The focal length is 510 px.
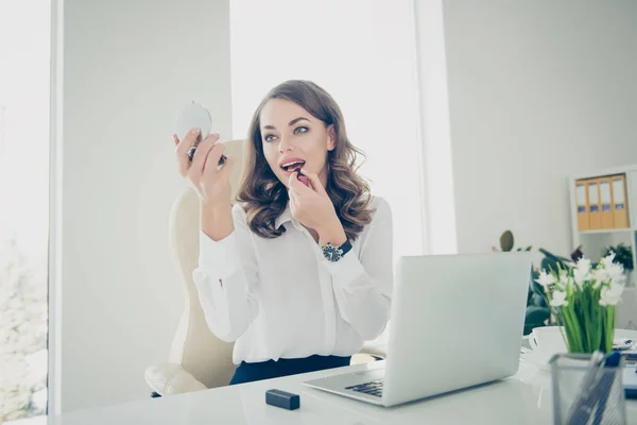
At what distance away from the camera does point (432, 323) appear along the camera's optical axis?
68 centimetres

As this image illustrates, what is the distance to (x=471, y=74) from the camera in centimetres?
323

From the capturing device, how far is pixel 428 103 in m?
3.30

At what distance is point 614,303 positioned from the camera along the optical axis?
62cm

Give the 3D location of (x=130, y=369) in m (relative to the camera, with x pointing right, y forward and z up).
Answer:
(-0.77, 2.06, -0.64)

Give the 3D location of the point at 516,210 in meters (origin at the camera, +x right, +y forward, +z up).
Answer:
(1.29, 3.29, 0.01)

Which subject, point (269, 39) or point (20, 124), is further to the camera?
point (269, 39)

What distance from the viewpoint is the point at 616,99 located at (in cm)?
379

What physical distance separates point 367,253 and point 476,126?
6.86ft

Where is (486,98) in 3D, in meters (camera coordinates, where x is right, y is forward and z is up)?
(1.09, 3.27, 0.74)

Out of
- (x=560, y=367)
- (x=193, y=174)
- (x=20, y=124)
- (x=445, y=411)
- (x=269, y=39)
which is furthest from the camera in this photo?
(x=269, y=39)

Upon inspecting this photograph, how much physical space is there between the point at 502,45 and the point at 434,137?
2.63 ft

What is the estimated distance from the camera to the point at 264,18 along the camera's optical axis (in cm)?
274

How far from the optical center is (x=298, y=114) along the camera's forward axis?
1425 millimetres

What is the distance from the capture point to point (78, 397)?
77.4 inches

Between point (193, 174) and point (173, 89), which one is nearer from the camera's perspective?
point (193, 174)

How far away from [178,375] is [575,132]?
3357mm

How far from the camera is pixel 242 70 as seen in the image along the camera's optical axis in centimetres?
257

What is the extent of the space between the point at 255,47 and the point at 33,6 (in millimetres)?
1013

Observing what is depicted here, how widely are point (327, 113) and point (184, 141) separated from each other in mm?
577

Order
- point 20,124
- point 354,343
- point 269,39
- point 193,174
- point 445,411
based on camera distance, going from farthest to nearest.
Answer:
1. point 269,39
2. point 20,124
3. point 354,343
4. point 193,174
5. point 445,411

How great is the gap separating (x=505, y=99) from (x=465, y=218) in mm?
883

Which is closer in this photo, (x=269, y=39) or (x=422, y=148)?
(x=269, y=39)
